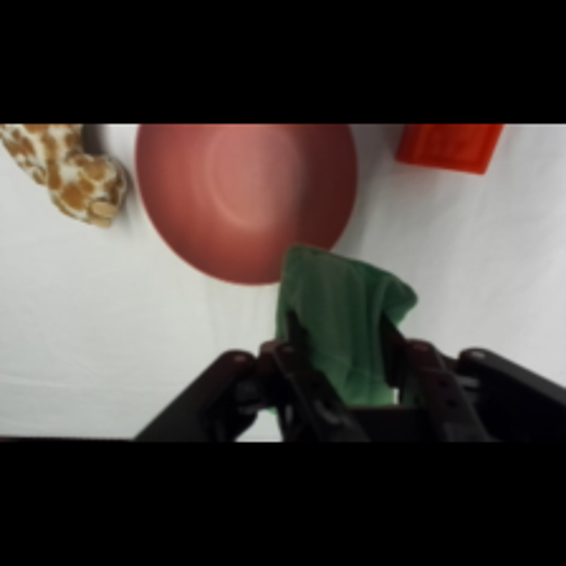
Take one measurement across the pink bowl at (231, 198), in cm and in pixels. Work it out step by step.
Actual span ≈ 17.4 cm
Edge pixels: (145, 204), (352, 204)
Apparent span = 352 - 145 = 207 px
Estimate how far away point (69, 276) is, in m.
0.367
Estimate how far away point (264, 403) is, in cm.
11.3
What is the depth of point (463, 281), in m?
0.308
